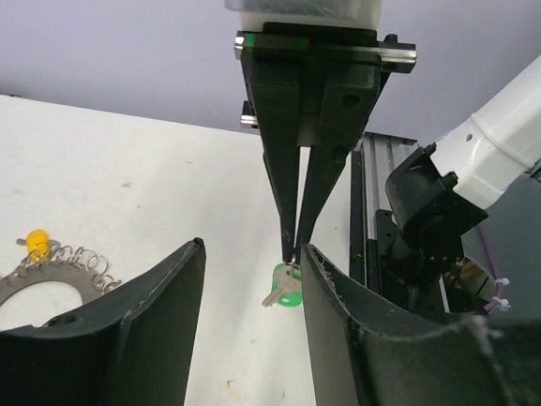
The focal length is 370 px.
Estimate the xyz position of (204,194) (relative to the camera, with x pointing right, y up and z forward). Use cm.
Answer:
(-9.2, 1.2, 51.8)

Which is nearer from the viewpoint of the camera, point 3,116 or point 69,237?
point 69,237

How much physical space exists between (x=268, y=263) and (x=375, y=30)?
319 millimetres

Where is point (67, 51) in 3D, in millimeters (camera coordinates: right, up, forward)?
(-365, 273, 653)

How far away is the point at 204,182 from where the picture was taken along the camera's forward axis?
538 mm

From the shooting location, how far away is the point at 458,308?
0.417m

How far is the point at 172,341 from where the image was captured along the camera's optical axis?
0.102 meters

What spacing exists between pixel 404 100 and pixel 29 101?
2.196 feet

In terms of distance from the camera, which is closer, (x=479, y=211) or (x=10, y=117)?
(x=479, y=211)

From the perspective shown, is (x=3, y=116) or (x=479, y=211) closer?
(x=479, y=211)

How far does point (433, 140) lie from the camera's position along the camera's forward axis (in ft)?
2.167

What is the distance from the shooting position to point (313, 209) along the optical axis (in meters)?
0.204

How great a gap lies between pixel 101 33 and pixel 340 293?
0.688 m

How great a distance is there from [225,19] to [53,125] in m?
0.338

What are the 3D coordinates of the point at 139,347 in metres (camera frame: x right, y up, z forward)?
(-0.028, -0.031, 0.077)

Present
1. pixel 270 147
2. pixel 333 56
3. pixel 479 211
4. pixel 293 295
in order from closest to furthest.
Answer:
pixel 333 56, pixel 270 147, pixel 293 295, pixel 479 211

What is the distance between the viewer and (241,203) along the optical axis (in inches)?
20.08

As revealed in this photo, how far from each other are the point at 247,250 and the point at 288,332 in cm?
11.5

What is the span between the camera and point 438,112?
62.7cm

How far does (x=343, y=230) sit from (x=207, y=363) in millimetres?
244

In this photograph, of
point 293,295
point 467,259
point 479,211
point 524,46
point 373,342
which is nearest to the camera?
point 373,342

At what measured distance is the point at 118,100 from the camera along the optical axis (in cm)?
70.4

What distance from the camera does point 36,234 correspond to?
426 mm
